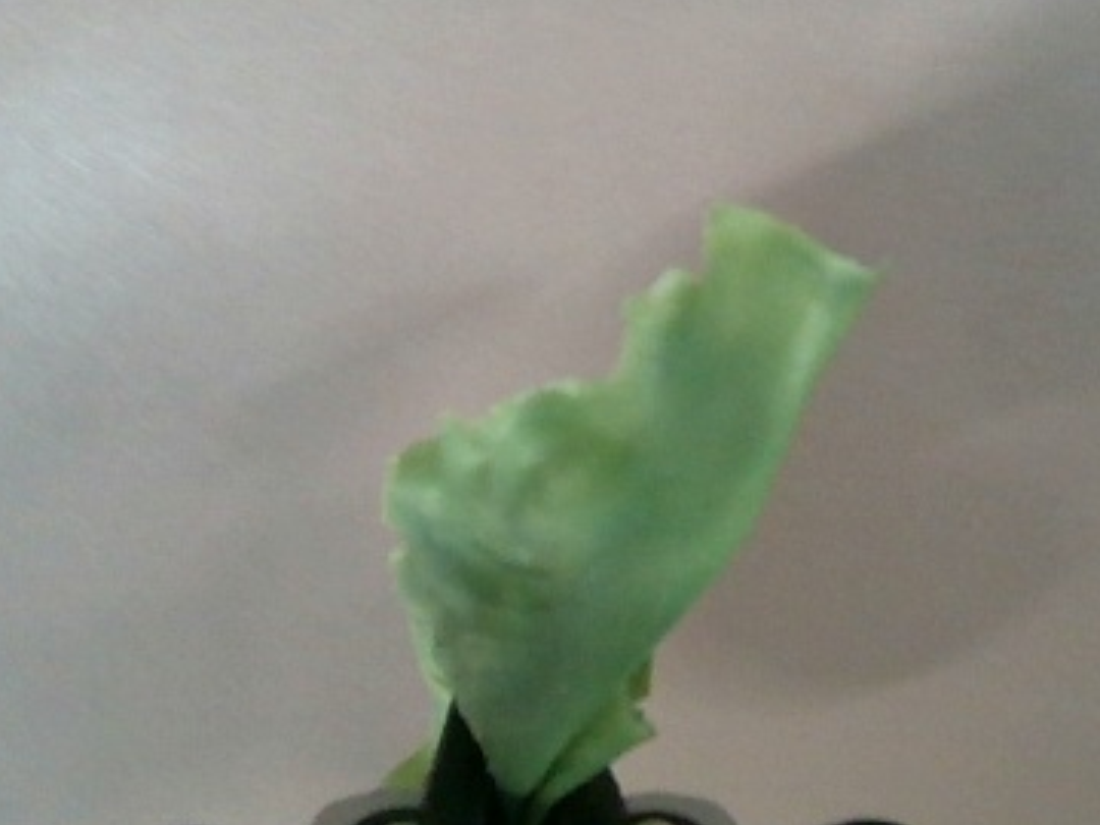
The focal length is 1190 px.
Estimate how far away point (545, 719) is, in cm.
13.6
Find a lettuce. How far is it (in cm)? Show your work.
Pixel: (563, 520)
Opposite edges: (441, 429), (720, 567)
Apparent span = sqrt((720 - 441)^2 + (567 - 429)^2) = 311 px
Actual span: about 3.7 cm
Depth = focal length * actual span / apparent span = 1190 * 3.7 / 311 = 14.2 cm
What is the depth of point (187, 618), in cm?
25.3
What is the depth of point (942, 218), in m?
0.231
